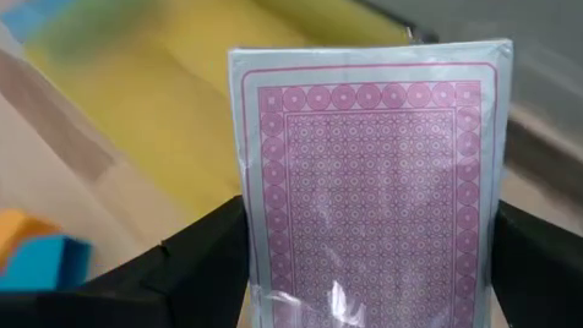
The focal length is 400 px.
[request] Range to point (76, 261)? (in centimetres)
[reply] 30.7cm
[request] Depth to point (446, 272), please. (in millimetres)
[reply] 97mm
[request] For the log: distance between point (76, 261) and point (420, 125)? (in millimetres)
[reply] 294mm
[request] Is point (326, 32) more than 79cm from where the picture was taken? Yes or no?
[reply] No
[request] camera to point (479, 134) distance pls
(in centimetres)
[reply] 9.1cm
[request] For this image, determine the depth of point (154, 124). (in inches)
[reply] 14.0in
